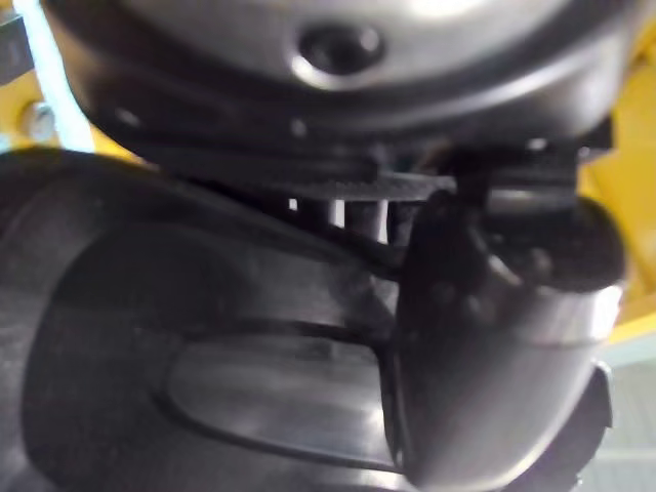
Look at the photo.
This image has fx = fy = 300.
### Now find how far the point at (293,37) is from the point at (578,461). Use centimetres.
14.4 cm

### What's the length of the vector from the point at (186,167) to the point at (442,386)? Use centimetres.
6.8 cm

### dist the point at (528,98) to the point at (133,259)? Use centimetres.
8.2 cm

### Tell me how far into the scene the point at (442,386) sits, measured from the camera. Use centimetres.
6.3 cm

